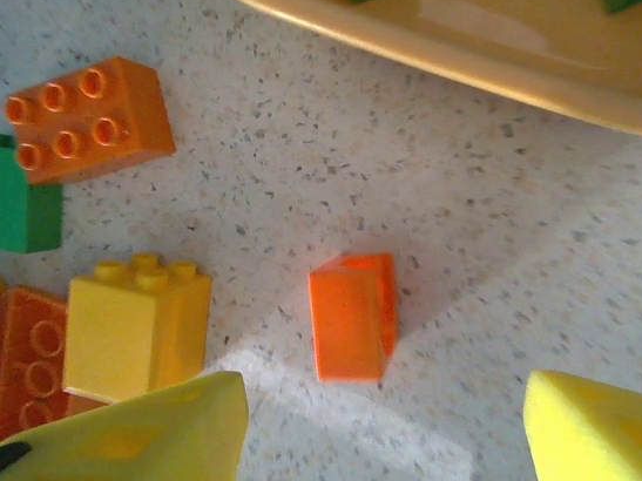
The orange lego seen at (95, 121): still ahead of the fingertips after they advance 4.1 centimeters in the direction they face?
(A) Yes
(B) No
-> A
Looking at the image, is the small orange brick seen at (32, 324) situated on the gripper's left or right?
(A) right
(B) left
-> B
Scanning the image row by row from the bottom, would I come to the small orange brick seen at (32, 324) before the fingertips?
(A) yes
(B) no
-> B
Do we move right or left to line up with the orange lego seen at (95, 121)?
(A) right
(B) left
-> B
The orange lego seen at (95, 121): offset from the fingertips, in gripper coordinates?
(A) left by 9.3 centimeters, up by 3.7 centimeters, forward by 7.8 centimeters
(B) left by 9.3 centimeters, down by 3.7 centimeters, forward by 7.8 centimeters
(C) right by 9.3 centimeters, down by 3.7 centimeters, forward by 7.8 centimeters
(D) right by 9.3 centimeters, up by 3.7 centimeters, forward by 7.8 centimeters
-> A
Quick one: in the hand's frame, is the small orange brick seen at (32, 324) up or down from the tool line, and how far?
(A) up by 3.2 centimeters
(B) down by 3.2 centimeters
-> B
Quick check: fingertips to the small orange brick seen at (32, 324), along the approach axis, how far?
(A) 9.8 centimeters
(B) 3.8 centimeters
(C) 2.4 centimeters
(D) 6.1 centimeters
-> D
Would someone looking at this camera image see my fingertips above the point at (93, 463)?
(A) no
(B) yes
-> B
